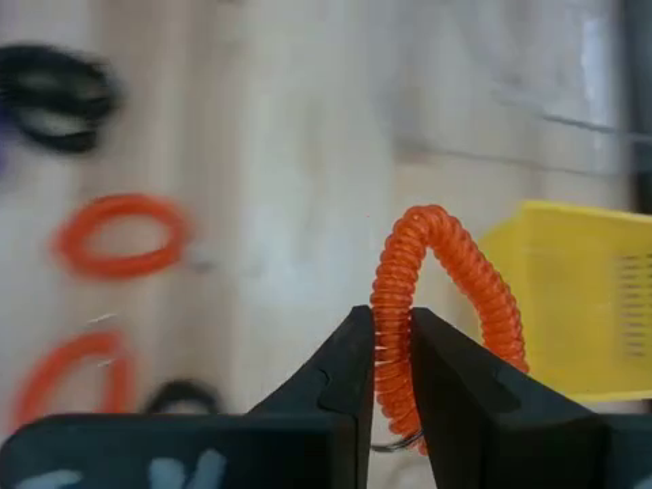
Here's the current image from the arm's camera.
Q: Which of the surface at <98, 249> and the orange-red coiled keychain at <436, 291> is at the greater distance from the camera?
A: The orange-red coiled keychain at <436, 291>
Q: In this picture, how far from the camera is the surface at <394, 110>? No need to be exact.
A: 29 centimeters
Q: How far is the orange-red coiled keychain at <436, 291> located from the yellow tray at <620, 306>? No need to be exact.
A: 16 centimeters
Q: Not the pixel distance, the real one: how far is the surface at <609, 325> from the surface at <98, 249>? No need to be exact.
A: 35 centimeters
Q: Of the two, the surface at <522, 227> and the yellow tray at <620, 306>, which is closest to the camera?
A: The surface at <522, 227>
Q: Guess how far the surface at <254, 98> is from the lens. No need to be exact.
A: 26 centimeters
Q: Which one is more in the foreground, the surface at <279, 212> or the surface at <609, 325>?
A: The surface at <279, 212>
